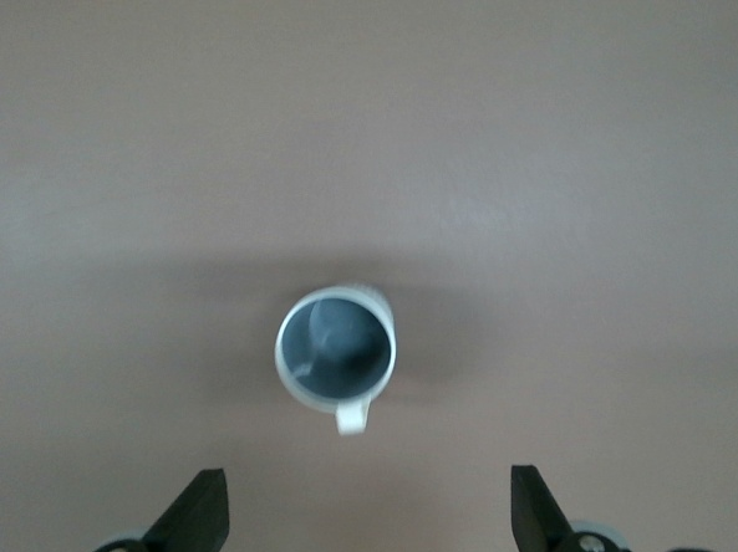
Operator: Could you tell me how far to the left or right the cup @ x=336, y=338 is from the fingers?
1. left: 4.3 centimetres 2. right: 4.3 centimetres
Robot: 1
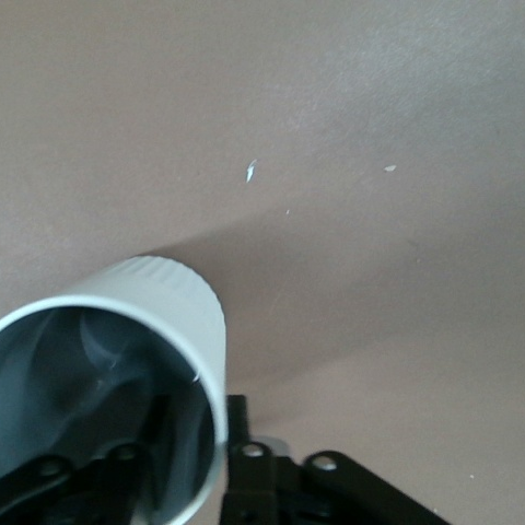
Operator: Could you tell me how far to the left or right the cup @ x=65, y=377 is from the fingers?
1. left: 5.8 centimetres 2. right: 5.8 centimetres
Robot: 1
